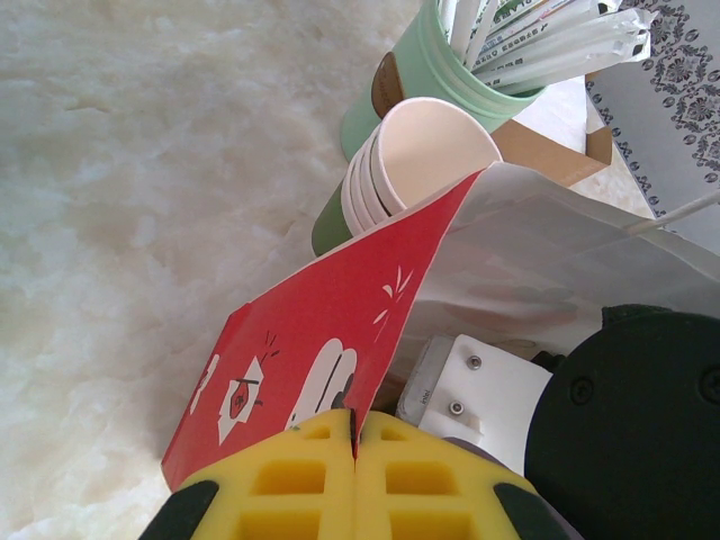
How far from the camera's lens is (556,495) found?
0.296 ft

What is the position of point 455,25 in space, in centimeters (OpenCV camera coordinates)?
(6.2, -15.0, 26.5)

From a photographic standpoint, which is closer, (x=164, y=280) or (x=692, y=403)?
(x=692, y=403)

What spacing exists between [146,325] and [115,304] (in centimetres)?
2.5

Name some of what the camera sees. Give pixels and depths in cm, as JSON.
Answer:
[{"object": "mint straw cup", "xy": [450, 68], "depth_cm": 28.3}]

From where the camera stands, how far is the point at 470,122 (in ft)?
0.88

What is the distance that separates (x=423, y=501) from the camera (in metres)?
0.06

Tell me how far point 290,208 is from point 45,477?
0.25 m

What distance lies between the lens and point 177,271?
0.33m

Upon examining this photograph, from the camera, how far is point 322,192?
1.293 ft

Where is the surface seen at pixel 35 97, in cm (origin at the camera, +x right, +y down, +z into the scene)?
(-22.9, -12.8, 31.6)

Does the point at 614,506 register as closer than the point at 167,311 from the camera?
Yes

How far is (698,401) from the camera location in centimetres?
7.2

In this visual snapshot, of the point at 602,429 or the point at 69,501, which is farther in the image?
the point at 69,501

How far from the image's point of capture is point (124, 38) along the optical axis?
35.5cm

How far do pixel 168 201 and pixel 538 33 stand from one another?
0.30m

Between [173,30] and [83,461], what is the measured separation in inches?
13.42

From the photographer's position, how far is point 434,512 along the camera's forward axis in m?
0.06
